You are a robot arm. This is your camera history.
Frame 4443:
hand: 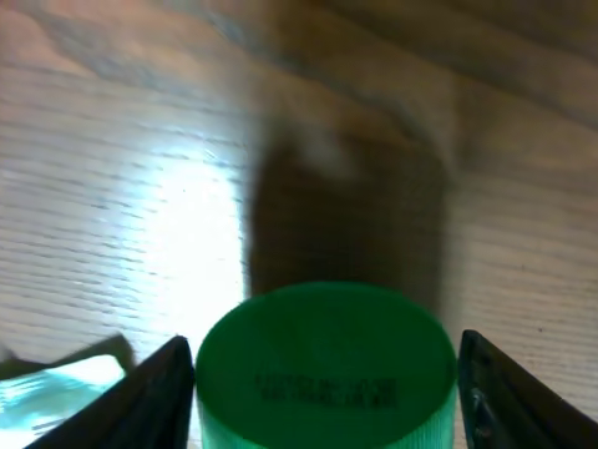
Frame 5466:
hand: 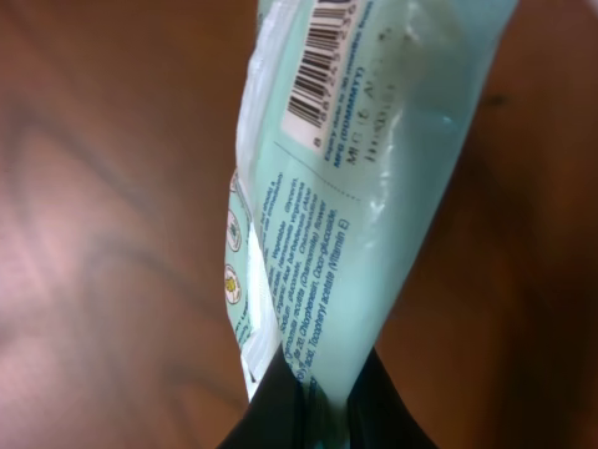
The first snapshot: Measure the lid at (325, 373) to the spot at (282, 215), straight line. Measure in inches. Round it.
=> 2
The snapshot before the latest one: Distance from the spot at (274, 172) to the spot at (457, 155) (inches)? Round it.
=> 2
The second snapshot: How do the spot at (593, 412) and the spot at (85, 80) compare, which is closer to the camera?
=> spot at (85, 80)
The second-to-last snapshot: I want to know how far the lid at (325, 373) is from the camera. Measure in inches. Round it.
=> 3
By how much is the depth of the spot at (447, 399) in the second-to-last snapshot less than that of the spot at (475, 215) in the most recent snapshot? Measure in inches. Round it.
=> 9
